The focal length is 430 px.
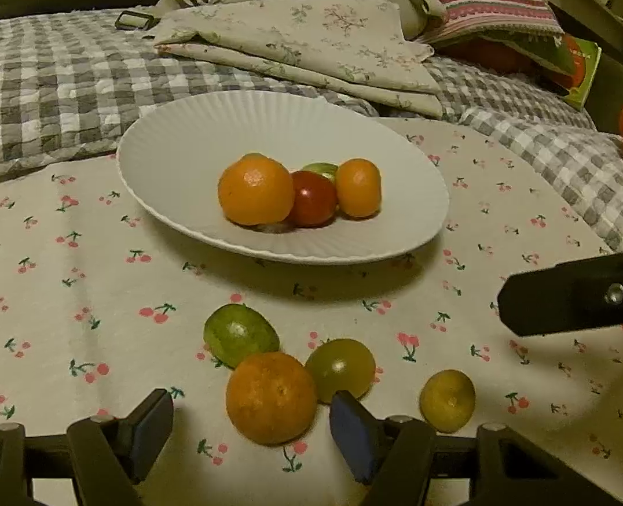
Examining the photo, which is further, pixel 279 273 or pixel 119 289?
pixel 279 273

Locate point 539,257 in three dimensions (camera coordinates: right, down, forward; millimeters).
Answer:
(181, -1, 308)

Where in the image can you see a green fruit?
[241, 334]

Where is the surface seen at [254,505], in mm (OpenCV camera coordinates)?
(-19, 96, 143)

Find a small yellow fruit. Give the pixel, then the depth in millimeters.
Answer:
(447,401), 178 millimeters

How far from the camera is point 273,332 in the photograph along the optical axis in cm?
19.1

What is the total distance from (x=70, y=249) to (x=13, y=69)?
0.672 feet

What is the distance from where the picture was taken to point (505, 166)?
0.381 meters

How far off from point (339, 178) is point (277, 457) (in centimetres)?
16.7

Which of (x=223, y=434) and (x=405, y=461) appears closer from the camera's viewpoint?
(x=405, y=461)

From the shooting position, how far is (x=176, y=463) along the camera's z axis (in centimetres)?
14.9

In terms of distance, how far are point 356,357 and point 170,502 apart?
0.098 metres

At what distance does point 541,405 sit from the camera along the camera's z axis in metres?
0.206

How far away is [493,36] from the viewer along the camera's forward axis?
23.05 inches

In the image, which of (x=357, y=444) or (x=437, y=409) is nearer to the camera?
(x=357, y=444)

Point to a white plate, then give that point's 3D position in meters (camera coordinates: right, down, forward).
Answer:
[189, 152], at (-0.083, -0.072, 0.287)

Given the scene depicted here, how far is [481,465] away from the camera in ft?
0.244

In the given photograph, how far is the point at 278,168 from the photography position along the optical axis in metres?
0.233

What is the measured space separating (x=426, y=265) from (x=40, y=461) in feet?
0.810

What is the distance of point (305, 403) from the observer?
0.159m

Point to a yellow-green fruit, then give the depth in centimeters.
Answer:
(340, 370), 17.9 centimeters
